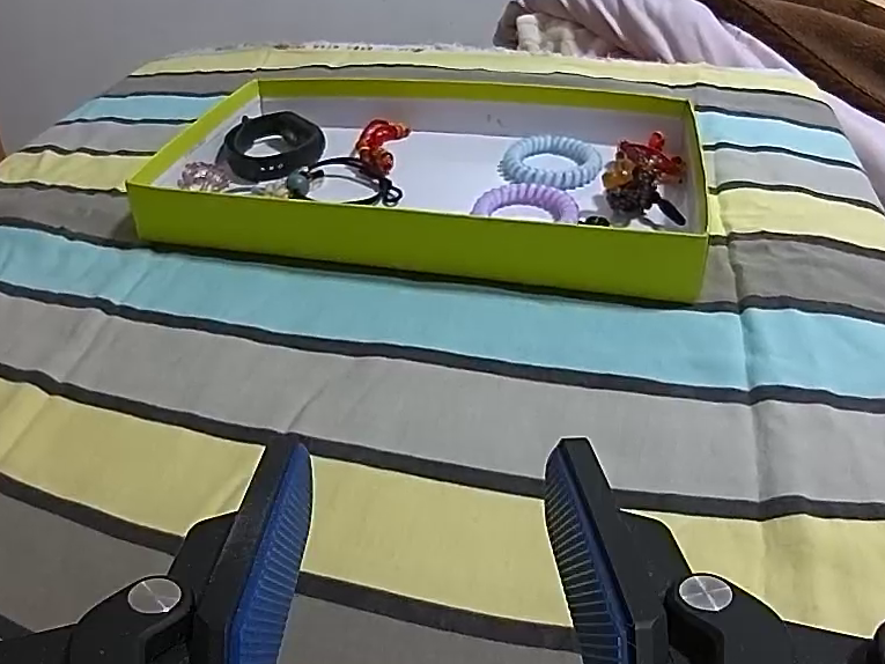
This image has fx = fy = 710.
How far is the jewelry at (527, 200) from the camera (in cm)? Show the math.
Actual span: about 4.7 cm
Endpoints: (480, 197), (576, 205)
Span in the image = sqrt((576 - 480)^2 + (205 - 197)^2) = 96 px
Distance = focal length * actual span / span in the image = 710 * 4.7 / 96 = 34.8 cm
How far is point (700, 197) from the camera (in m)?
0.31
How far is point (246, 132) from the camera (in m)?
0.42
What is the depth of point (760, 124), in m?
0.42
